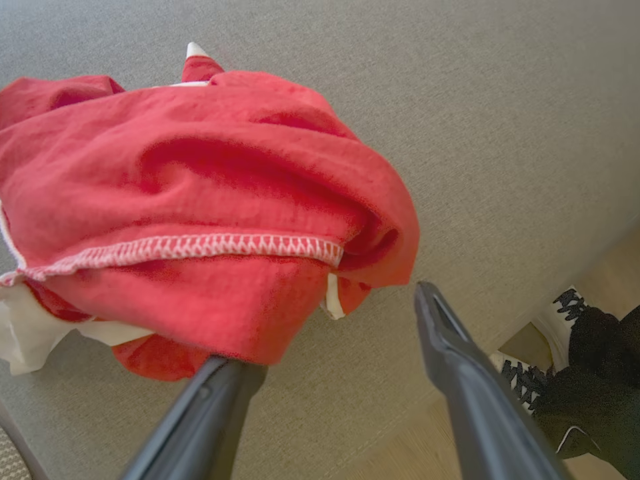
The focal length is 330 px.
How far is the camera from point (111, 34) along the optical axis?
295 millimetres

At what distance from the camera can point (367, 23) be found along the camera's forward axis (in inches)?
12.74

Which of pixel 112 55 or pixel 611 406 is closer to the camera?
pixel 112 55

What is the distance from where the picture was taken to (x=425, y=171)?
28.8cm

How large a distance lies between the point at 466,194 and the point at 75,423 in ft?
1.132

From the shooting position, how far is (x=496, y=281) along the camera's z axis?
272 millimetres

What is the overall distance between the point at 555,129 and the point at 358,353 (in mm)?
296

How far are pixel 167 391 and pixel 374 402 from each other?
5.77 inches

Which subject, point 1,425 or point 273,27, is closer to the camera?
point 1,425

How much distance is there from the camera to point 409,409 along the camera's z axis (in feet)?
0.816

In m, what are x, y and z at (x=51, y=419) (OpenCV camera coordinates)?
(-0.184, 0.123, 0.232)

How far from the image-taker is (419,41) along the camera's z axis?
1.065 feet

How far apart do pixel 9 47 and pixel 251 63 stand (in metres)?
0.209

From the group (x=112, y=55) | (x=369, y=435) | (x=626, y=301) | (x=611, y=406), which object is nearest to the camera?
(x=369, y=435)

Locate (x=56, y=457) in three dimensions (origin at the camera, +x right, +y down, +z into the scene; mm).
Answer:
(-180, 149, 230)

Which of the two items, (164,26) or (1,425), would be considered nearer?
(1,425)

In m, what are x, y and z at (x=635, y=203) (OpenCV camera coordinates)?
(0.325, -0.037, 0.310)

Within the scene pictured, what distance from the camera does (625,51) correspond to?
32.5cm

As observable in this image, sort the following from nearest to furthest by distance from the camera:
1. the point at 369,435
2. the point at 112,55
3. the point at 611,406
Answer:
the point at 369,435 → the point at 112,55 → the point at 611,406

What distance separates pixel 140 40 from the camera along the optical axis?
11.59 inches

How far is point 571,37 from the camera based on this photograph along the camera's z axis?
32.0 centimetres

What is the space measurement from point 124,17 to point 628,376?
0.782m

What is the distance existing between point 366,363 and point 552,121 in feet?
0.991
